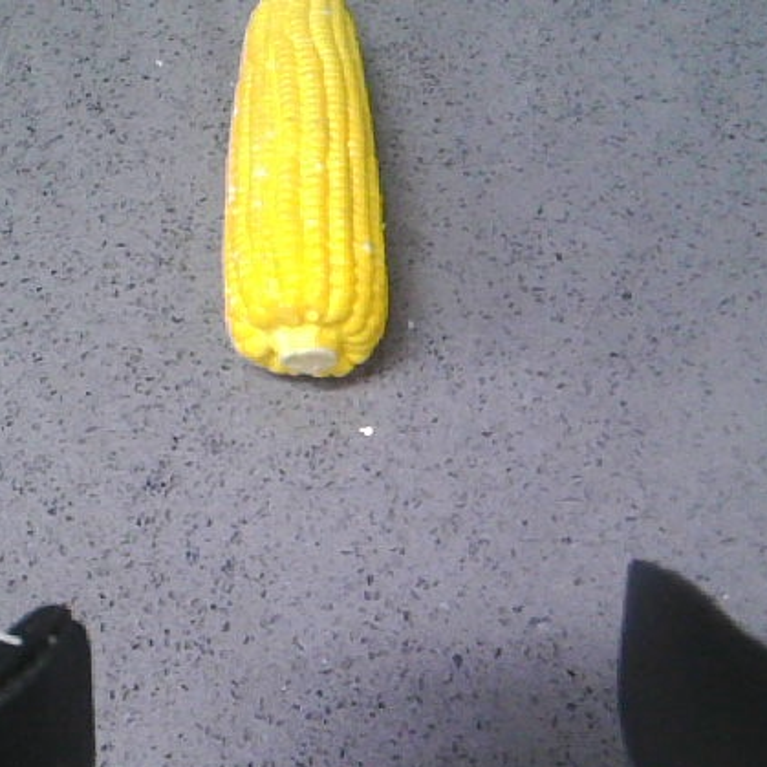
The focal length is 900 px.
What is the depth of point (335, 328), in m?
0.27
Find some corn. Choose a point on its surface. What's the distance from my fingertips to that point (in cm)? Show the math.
Where the fingertips would meet: pixel (367, 665), depth ~ 11.7 cm
Corn: pixel (302, 209), depth ~ 27.3 cm
Ahead = object depth - fingertip depth = 27.3 - 11.7 = 15.6 cm
Right of the fingertips ~ -1.5 cm
Down from the fingertips ~ -9.5 cm
Total distance = sqrt(ahead**2 + right**2 + down**2) = sqrt(15.6**2 + (-1.5)**2 + (-9.5)**2) = 18.3 cm
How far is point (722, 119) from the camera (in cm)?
34.6
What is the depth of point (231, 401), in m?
0.29
